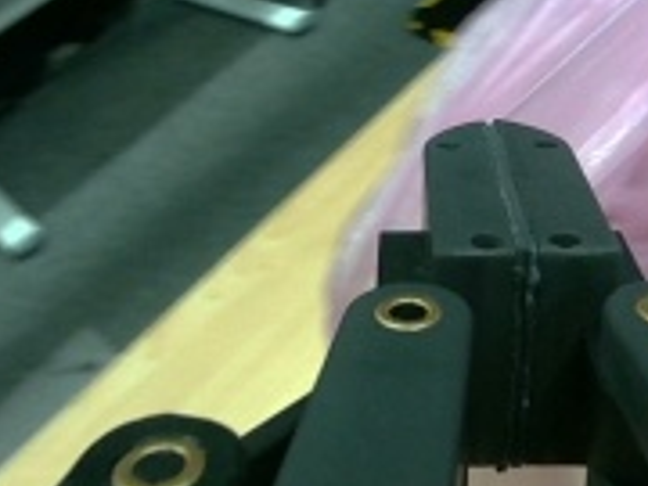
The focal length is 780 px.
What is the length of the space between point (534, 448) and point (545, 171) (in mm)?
36

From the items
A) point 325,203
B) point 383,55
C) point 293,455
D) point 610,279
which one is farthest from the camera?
point 383,55

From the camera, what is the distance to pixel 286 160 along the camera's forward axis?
156.7 centimetres

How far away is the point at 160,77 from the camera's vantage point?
1.923m

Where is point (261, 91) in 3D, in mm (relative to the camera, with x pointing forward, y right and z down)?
(1754, -135, -339)

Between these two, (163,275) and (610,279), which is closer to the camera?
(610,279)

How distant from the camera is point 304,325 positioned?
0.399m

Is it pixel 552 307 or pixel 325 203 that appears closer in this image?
pixel 552 307

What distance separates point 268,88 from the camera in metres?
1.752

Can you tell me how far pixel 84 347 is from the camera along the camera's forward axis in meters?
1.407

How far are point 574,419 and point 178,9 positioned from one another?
218.3cm

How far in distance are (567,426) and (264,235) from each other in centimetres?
37.3

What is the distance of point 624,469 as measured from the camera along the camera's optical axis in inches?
2.92

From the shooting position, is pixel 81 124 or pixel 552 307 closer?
pixel 552 307

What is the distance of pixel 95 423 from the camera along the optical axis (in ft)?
1.327

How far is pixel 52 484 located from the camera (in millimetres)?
391

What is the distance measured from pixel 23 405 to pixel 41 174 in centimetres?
61.4

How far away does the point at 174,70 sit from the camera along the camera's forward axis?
192.6 cm

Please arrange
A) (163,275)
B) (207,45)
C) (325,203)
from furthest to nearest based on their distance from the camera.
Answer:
(207,45)
(163,275)
(325,203)

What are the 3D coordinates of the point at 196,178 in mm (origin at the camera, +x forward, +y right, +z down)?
(1617, -250, -133)

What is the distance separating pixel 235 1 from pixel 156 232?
74.5 centimetres

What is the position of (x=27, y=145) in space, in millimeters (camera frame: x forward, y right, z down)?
(1898, -677, -230)
